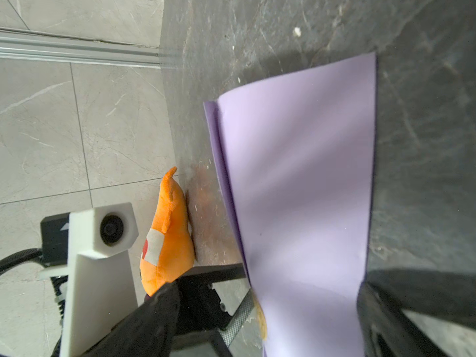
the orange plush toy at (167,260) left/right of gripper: Left
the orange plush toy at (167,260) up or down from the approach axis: Down
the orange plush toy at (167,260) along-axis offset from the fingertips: 0.216 m
